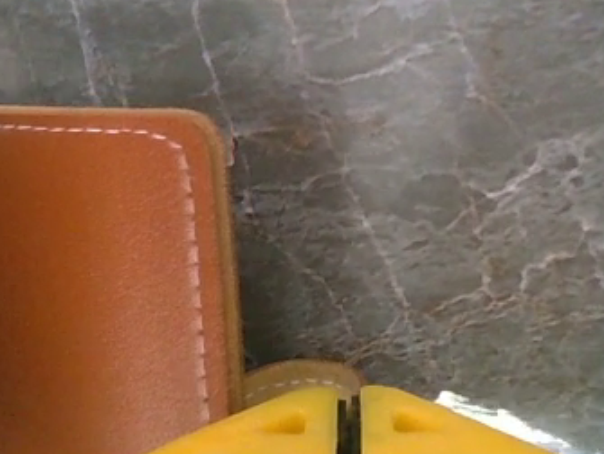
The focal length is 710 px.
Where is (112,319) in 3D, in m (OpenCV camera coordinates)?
(-0.024, 0.012, 0.095)

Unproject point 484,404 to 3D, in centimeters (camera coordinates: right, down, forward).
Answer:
(2.7, 2.6, 10.5)

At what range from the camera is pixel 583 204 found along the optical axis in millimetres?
92

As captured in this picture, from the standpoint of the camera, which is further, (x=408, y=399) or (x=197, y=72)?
(x=197, y=72)

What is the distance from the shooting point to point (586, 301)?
0.10 m

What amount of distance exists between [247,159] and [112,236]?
25 mm

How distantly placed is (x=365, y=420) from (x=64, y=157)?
0.05m

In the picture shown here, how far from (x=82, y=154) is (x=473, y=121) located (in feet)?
0.17

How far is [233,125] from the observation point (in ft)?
0.35

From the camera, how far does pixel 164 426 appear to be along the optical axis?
0.10 m

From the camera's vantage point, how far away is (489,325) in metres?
0.10

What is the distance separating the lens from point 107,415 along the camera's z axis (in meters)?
0.10

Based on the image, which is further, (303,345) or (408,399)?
(303,345)

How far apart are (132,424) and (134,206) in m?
0.03

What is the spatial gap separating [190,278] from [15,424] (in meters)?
0.04

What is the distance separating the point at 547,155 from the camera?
0.300 feet

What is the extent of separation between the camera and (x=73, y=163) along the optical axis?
92 mm

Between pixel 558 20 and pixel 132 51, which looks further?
pixel 132 51

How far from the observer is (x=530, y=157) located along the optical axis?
9.2cm

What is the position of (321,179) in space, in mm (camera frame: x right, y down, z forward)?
(3, -7, 104)

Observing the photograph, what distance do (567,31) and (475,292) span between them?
38mm
